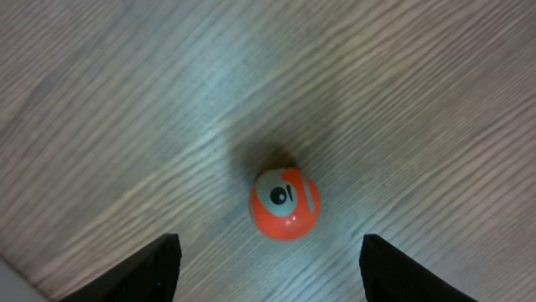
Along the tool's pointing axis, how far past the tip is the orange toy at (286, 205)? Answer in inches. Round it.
about 4 inches
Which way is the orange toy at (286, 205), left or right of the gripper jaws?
right
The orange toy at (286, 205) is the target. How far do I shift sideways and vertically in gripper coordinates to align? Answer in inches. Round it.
right 1 inch, down 2 inches
